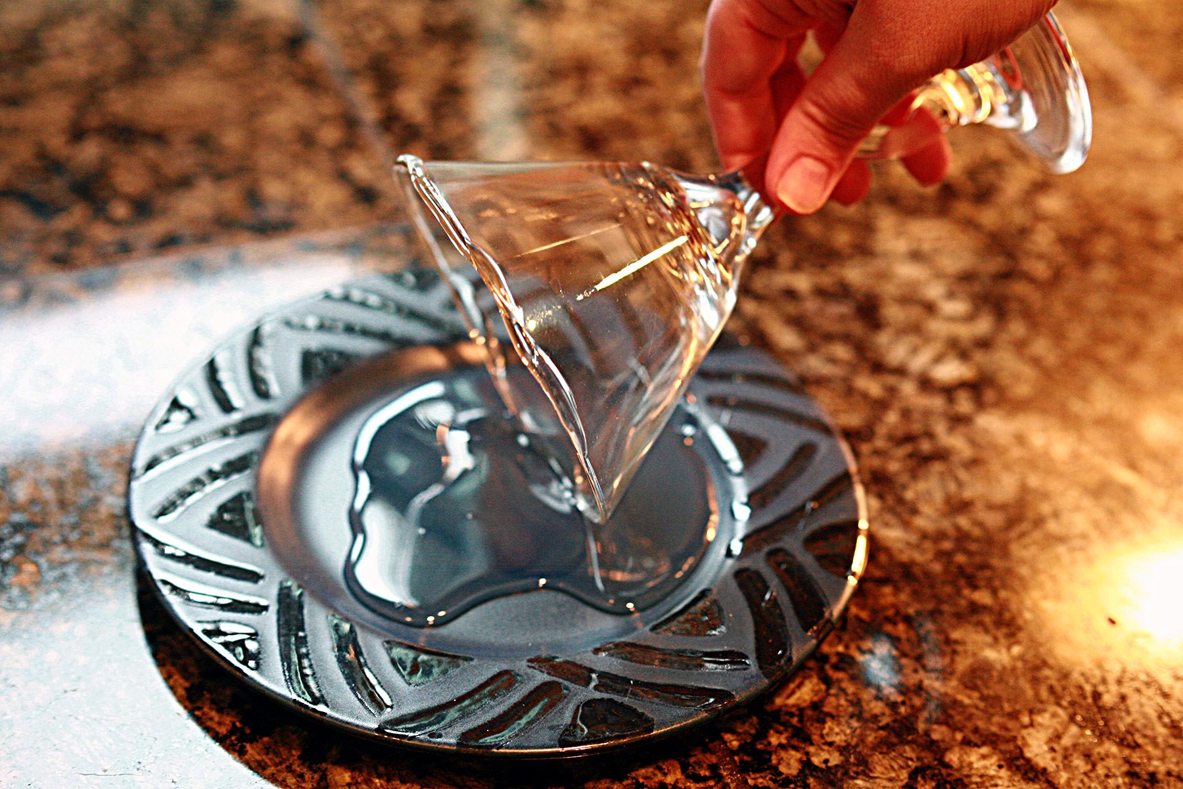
Prompt: What is the distance between the camera and the martini glass? Measure in millimetres. Tell me briefly.
Response: It's about 395 mm away.

Prompt: How far does the martini glass extend at its longest? Measure in millimetres. Tell me briefly.
Response: Estimated 165 mm.

